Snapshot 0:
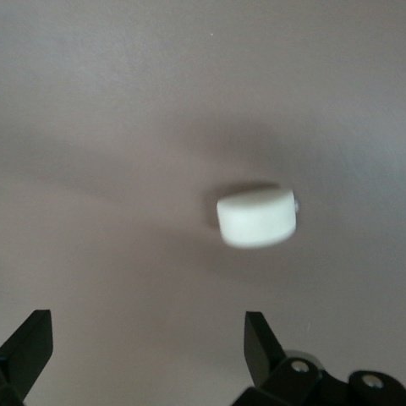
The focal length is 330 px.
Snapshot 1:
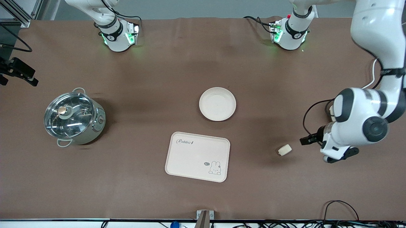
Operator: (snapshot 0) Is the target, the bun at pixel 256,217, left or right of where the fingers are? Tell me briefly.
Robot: Going by the photo, right.
